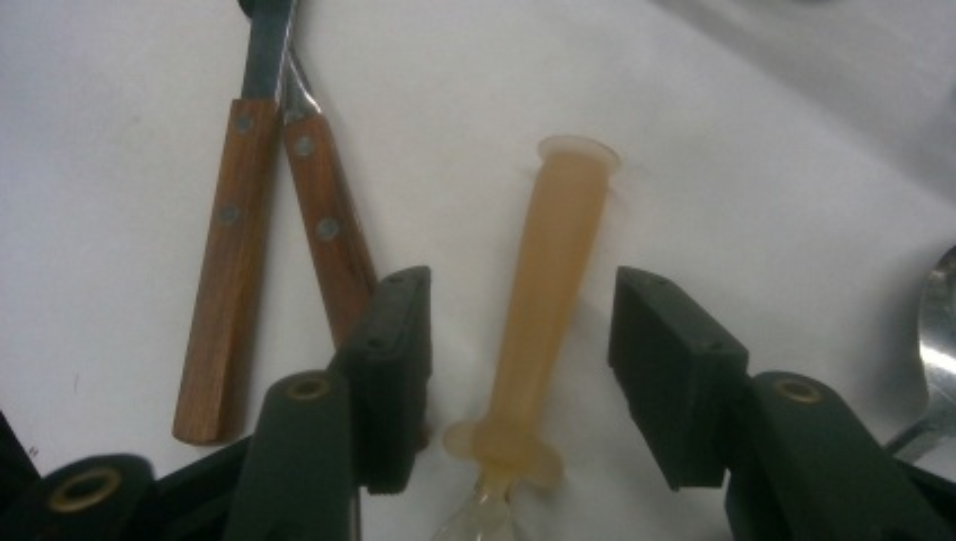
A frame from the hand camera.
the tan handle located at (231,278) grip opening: 0.6 inches
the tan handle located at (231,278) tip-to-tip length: 3.7 inches
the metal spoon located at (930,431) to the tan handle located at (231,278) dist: 6.4 inches
